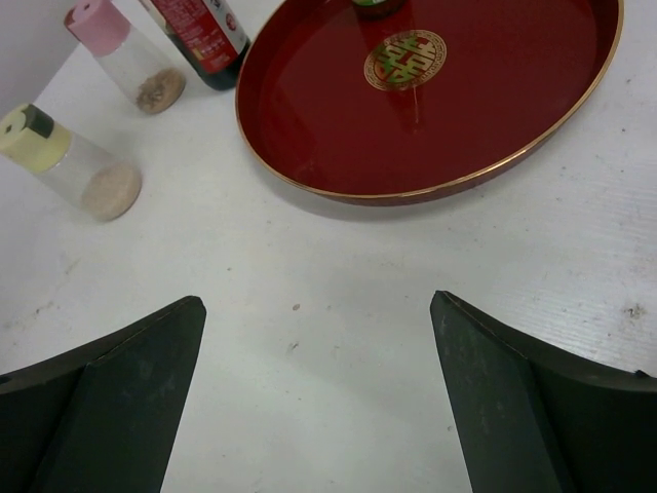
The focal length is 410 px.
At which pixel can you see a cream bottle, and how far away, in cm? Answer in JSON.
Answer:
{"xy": [62, 159], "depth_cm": 33.5}

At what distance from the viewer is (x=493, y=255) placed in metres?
0.251

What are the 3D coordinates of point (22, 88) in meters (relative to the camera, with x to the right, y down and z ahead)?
(-0.473, -0.247, 0.612)

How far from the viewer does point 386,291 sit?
0.267 m

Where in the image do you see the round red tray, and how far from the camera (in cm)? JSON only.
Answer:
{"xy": [308, 144], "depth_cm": 33.8}

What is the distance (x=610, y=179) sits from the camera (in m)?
0.245

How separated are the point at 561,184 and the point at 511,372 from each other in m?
0.214

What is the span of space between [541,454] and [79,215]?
46.5cm

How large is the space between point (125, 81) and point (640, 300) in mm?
470

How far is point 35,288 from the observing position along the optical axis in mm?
395

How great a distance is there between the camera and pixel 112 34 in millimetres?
372

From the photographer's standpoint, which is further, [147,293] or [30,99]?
[30,99]

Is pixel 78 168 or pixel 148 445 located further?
pixel 78 168

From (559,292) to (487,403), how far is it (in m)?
0.163

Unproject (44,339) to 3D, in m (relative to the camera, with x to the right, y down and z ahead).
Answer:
(-0.259, 0.081, 0.361)

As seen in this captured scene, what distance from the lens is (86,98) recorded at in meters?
0.516

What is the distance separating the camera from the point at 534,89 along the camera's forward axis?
0.930ft

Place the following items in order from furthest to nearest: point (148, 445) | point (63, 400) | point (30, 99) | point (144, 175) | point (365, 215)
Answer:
point (30, 99) > point (144, 175) > point (365, 215) > point (148, 445) > point (63, 400)

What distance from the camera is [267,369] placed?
27.4 centimetres
